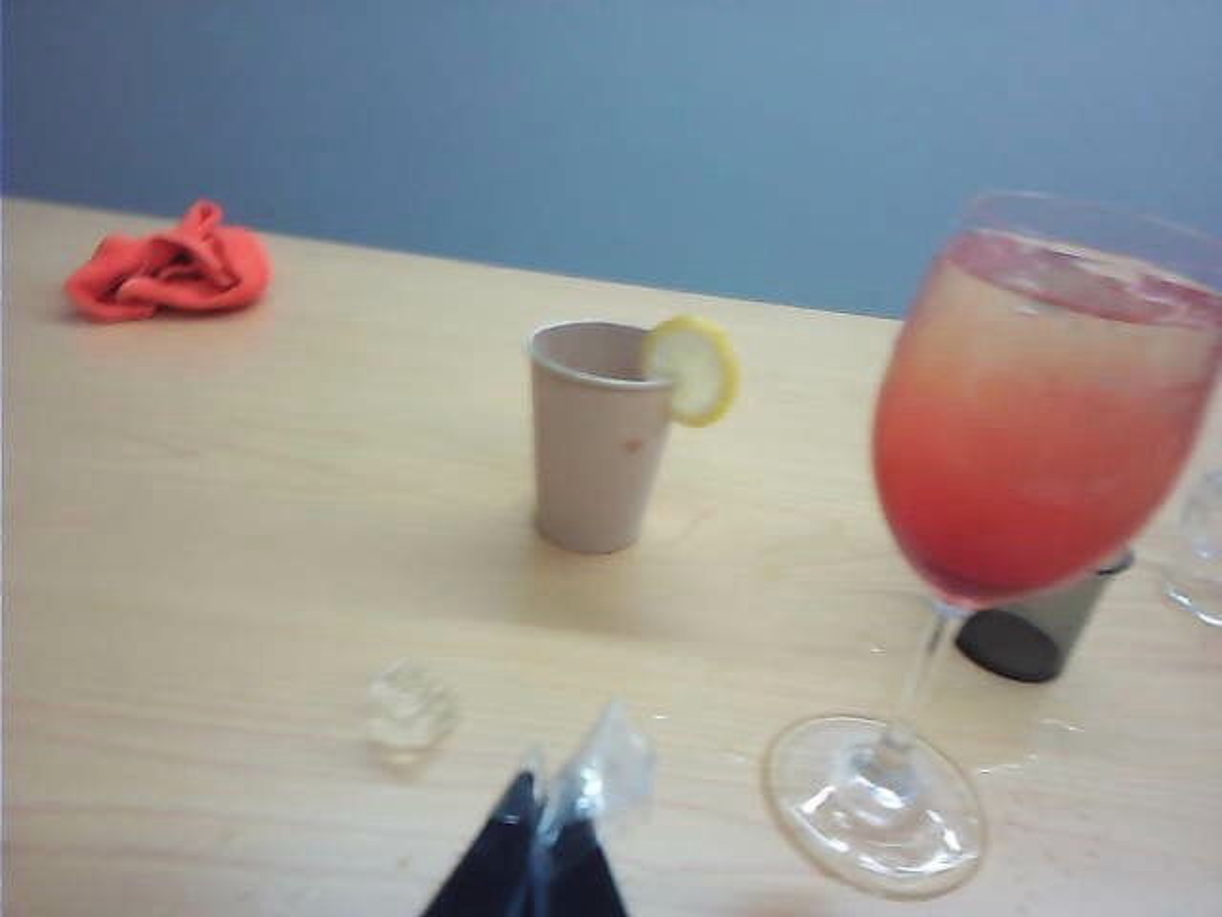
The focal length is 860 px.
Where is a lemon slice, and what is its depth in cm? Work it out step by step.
Pixel: (684, 352)
Endpoints: (665, 322), (722, 412)
Size in the image = sqrt((722 - 665)**2 + (412 - 322)**2) = 107 px
Actual size ~ 4.5 cm
Depth = focal length * actual size / size in the image = 860 * 4.5 / 107 = 36.2 cm
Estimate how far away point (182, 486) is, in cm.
41.6
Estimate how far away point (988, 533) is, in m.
0.21
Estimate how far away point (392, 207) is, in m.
0.78
